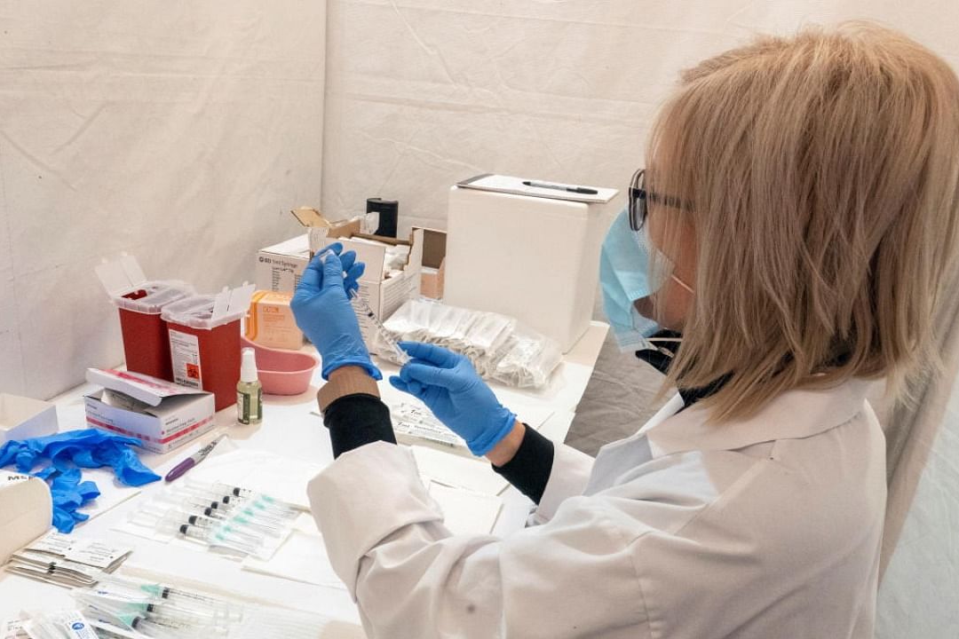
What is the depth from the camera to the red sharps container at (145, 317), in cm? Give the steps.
Opposite edges: (132, 255), (132, 371)
Real span across the line of sight ~ 21.6 cm
Apparent span = 371 - 255 = 116 px
Focal length ~ 680 px
Distance from the camera = focal length * real span / apparent span = 680 * 21.6 / 116 = 126.6 cm
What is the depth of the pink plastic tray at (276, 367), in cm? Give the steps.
Opposite edges: (243, 347), (318, 362)
Real span across the line of sight ~ 16.5 cm
Apparent span = sqrt((318 - 243)**2 + (362 - 347)**2) = 76 px
Distance from the camera = focal length * real span / apparent span = 680 * 16.5 / 76 = 147.6 cm
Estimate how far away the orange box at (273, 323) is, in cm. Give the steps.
Opposite edges: (243, 335), (303, 335)
Real span across the line of sight ~ 13.4 cm
Apparent span = 303 - 243 = 60 px
Distance from the camera = focal length * real span / apparent span = 680 * 13.4 / 60 = 151.9 cm
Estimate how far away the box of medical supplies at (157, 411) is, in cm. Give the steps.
Opposite edges: (84, 396), (209, 430)
Real span across the line of sight ~ 21.8 cm
Apparent span = sqrt((209 - 84)**2 + (430 - 396)**2) = 130 px
Distance from the camera = focal length * real span / apparent span = 680 * 21.8 / 130 = 114.0 cm
